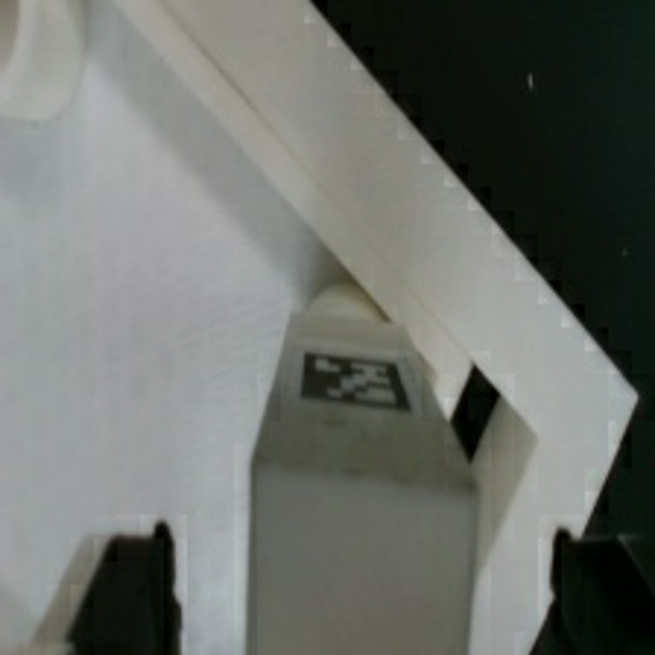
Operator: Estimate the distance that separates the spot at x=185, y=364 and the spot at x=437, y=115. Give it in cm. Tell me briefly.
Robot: About 9.3 centimetres, straight-line.
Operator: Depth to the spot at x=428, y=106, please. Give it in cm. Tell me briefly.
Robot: Estimated at 14.3 centimetres.
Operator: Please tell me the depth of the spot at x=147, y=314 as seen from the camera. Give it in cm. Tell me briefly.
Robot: Looks like 15.2 centimetres.
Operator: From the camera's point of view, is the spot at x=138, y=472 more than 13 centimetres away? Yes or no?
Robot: yes
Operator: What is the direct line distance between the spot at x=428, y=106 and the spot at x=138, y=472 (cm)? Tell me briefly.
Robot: Estimated: 11.7 centimetres.
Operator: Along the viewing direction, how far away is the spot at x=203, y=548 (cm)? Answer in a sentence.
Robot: I'd say 16.0 centimetres.
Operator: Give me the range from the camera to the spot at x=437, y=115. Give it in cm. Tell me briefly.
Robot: Around 14.3 centimetres.
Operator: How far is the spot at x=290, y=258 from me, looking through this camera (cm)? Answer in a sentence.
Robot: It's roughly 14.8 centimetres from the lens.
